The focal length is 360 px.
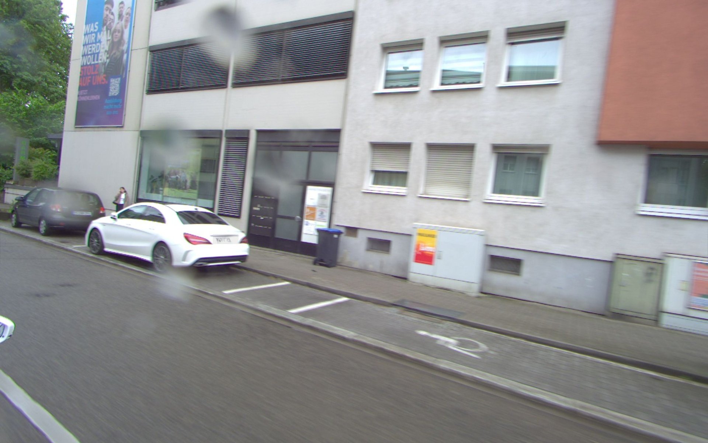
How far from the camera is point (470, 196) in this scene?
9457mm

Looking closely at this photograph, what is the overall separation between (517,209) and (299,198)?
655 cm

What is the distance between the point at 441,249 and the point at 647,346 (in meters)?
4.28

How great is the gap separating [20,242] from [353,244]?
903 cm

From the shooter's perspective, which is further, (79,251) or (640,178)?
(79,251)

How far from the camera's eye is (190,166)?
14.6 meters

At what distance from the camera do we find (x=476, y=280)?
28.2ft

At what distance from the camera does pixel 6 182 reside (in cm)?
2156

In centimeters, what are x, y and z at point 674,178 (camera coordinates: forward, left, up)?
(789, -692, 110)

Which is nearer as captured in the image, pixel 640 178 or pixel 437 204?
pixel 640 178

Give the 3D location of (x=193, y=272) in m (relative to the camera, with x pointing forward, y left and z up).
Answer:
(8.10, 3.60, -0.88)

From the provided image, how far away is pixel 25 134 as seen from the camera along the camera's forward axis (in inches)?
1037

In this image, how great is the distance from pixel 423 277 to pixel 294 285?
10.8 feet

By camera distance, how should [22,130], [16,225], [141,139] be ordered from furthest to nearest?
[22,130], [141,139], [16,225]

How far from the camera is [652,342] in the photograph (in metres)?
5.99

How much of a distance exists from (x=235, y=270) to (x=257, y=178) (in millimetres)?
4768

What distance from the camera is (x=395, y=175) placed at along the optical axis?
35.3 ft

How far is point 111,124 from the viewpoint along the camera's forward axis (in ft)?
54.9

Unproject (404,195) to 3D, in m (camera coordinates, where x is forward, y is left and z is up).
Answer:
(10.07, -1.35, 0.95)

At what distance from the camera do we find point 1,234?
1091 centimetres

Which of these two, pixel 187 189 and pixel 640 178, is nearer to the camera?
pixel 640 178

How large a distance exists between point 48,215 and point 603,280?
1510 cm

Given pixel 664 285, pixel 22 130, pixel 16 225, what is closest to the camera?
pixel 664 285
